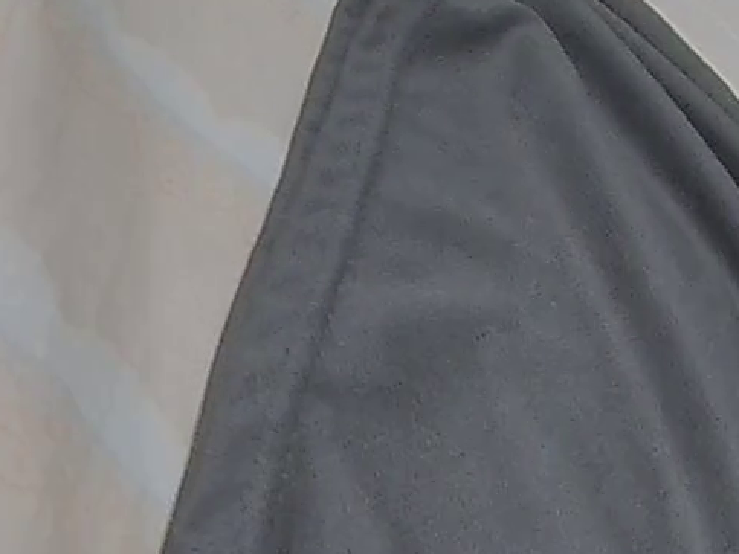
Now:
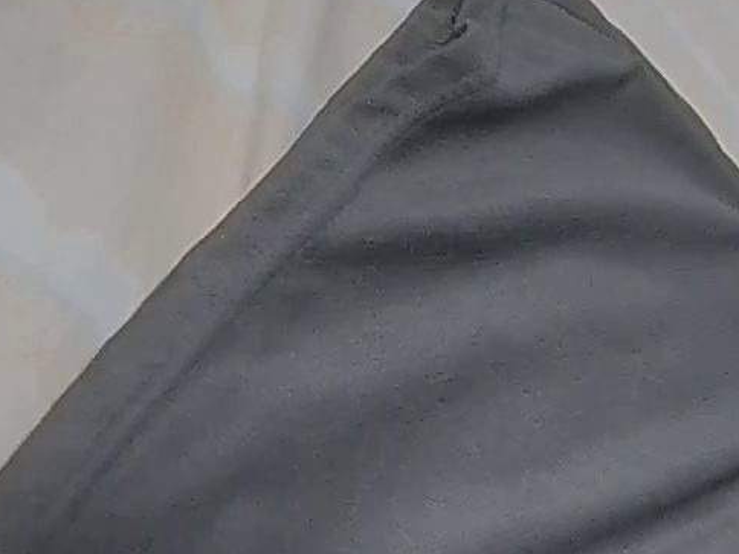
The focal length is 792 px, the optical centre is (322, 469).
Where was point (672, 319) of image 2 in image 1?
[571, 176]
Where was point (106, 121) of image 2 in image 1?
out of view
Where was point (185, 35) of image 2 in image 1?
out of view
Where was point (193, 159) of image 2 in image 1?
out of view
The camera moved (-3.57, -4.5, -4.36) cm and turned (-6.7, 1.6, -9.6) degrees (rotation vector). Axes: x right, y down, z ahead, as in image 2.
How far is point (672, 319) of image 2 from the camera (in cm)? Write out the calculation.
Match in image 1: (571, 176)
Lens distortion: too large to triangulate
Depth by eye ≈ 24.4 cm
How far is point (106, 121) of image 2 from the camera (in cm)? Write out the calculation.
Match in image 1: out of view, so can't triangulate
Depth by eye ≈ 15.9 cm
